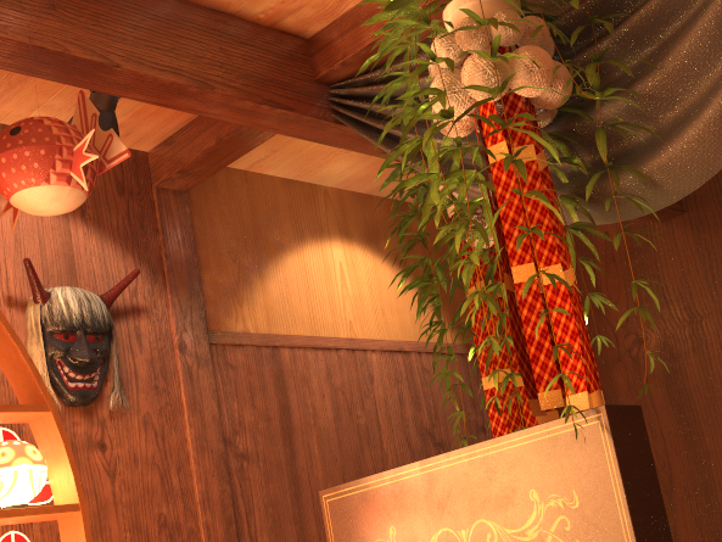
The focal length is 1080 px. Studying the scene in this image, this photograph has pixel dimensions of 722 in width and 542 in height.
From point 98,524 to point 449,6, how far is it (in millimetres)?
1728

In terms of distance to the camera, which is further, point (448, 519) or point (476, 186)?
point (476, 186)

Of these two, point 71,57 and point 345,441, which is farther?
point 345,441

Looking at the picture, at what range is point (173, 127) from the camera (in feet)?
11.6

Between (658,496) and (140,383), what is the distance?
1.78 meters

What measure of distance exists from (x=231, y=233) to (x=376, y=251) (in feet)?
2.26

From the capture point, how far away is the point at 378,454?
3.91 metres

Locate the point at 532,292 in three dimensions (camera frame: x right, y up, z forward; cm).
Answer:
(37, -5, 228)

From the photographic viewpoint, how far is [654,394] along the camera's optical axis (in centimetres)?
447

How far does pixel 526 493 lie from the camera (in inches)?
84.7

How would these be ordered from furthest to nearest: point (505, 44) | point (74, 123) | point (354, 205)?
point (354, 205), point (74, 123), point (505, 44)

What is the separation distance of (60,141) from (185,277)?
1.30 metres

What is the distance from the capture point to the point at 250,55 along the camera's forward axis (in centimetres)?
295

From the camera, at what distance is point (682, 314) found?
440cm

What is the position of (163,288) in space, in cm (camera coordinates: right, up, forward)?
(-62, -6, 354)

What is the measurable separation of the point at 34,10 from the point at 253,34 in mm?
630

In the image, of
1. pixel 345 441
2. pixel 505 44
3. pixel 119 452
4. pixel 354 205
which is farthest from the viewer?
pixel 354 205

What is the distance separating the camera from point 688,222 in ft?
14.5

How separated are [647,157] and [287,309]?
1.81m

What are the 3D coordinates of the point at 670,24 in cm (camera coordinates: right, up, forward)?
(69, 55, 237)

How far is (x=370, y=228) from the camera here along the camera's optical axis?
4290 millimetres

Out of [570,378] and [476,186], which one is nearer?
[570,378]

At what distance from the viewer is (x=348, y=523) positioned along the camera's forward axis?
247cm
